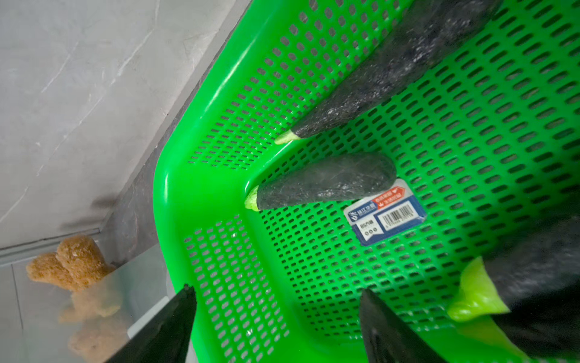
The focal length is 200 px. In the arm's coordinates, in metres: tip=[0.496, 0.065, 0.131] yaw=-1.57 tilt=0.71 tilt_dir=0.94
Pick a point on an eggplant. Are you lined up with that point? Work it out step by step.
Eggplant: pixel (355, 175)
Where the gripper would land if lowered vertically: (349, 234)
Error right in the picture ≈ 0.012 m
Error up in the picture ≈ 0.051 m
Picture right, in the arm's axes = (cos(yaw), sin(yaw)) = (cos(-1.57), sin(-1.57)) = (0.001, -1.000)
Picture up, in the arm's axes = (-sin(yaw), cos(yaw)) = (1.000, 0.001)
Move = error right × picture right + error up × picture up = 0.012 × (0.001, -1.000) + 0.051 × (1.000, 0.001) = (0.051, -0.012) m
Target = tip + move = (0.496, 0.065) + (0.051, -0.012) = (0.547, 0.053) m
Distance to move = √(0.051² + (-0.012)²) = 0.052 m
Lined up (within 0.02 m)? 0.052 ≥ 0.02, so no
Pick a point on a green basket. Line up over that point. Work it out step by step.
Green basket: pixel (478, 135)
Where the gripper would land if lowered vertically: (349, 234)
Error right in the picture ≈ 0.081 m
Error up in the picture ≈ 0.076 m
Picture right, in the arm's axes = (cos(yaw), sin(yaw)) = (cos(-1.57), sin(-1.57)) = (0.001, -1.000)
Picture up, in the arm's axes = (-sin(yaw), cos(yaw)) = (1.000, 0.001)
Move = error right × picture right + error up × picture up = 0.081 × (0.001, -1.000) + 0.076 × (1.000, 0.001) = (0.076, -0.081) m
Target = tip + move = (0.496, 0.065) + (0.076, -0.081) = (0.572, -0.016) m
Distance to move = √(0.076² + (-0.081)²) = 0.111 m
Already lined up (within 0.02 m)? 0.111 ≥ 0.02, so no
